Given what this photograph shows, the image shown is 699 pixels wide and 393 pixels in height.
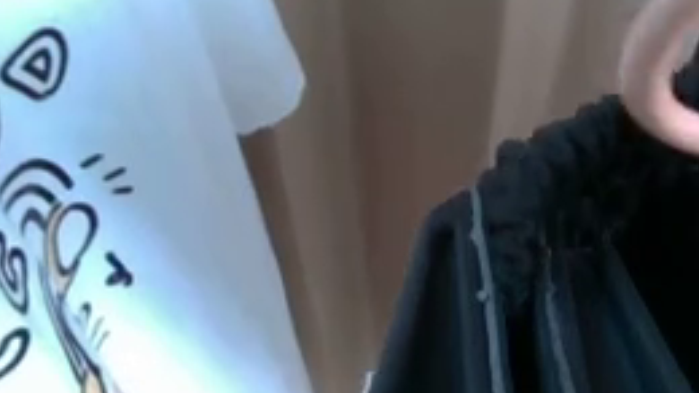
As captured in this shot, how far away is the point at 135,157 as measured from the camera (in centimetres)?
47.5

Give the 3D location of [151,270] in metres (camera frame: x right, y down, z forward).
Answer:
(-0.118, 0.045, 0.542)

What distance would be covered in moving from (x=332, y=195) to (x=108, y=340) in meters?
0.296

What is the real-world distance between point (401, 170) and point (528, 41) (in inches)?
7.33

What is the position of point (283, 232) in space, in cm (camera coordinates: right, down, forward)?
(-5.4, 3.1, 75.0)

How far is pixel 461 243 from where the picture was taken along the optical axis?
11.2 cm

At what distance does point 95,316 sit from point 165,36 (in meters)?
0.182

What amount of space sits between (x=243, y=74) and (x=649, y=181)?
426 millimetres

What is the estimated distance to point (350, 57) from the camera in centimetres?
71.5

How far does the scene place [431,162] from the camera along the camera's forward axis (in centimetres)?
79.8

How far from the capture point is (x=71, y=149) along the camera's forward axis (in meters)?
0.438

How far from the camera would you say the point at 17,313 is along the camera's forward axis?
1.088 ft

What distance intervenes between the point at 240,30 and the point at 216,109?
49 mm

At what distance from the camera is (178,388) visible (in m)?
0.641

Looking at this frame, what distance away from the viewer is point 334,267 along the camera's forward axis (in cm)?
88.3

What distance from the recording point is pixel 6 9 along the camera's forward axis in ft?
1.193

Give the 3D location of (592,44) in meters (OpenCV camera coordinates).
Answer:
(0.201, -0.125, 0.718)

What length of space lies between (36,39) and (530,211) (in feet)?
1.045
